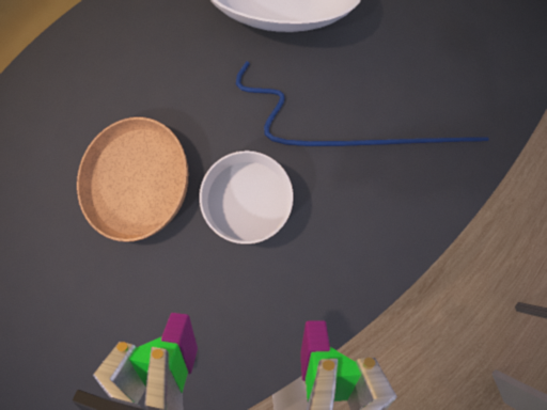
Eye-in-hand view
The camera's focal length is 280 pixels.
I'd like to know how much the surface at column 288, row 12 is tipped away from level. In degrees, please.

approximately 0°

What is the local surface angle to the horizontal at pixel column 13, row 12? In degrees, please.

approximately 90°

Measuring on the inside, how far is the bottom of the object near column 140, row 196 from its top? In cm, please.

approximately 1.9 centimetres

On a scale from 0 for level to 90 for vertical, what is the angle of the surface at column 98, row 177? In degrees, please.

approximately 0°

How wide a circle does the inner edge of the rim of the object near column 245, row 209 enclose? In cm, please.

approximately 7.4 centimetres

